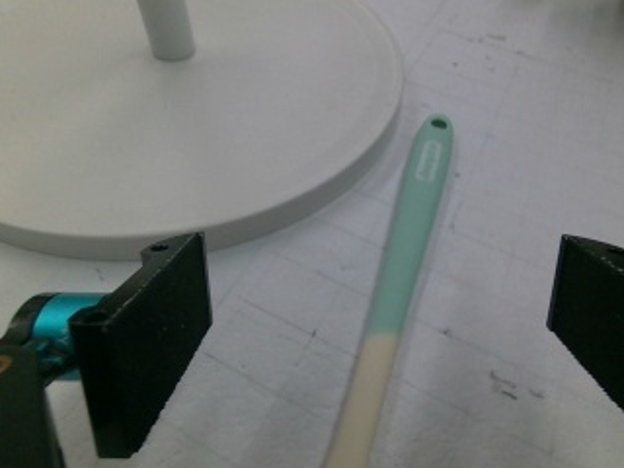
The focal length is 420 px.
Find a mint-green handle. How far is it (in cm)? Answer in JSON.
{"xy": [429, 155], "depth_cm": 16.9}
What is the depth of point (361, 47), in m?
0.20
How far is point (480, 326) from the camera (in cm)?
13.2
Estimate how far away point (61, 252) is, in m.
0.13
